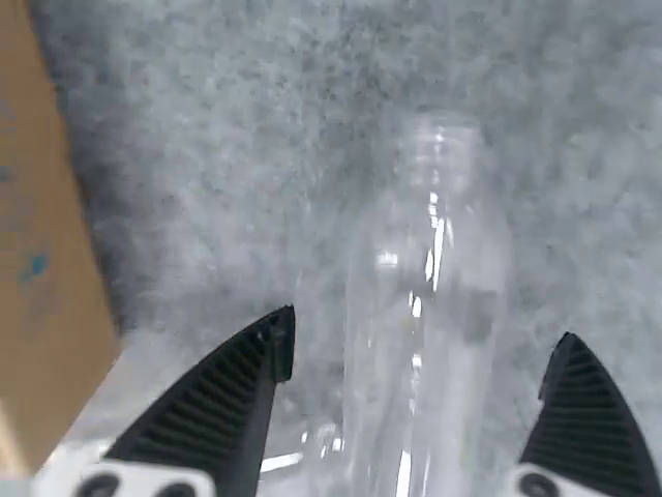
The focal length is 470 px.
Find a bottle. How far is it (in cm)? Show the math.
Location: (430, 245)
Edge pixels: (347, 299), (502, 315)
Span in pixels = √((502 − 347)² + (315 − 299)²) = 156 px
Actual span ≈ 5.1 cm
Depth = focal length × actual span / span in pixels = 470 × 5.1 / 156 = 15.4 cm
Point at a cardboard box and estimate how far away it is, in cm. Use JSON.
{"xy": [58, 339], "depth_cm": 12.8}
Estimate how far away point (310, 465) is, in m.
0.183
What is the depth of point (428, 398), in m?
0.167
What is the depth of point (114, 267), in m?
0.150
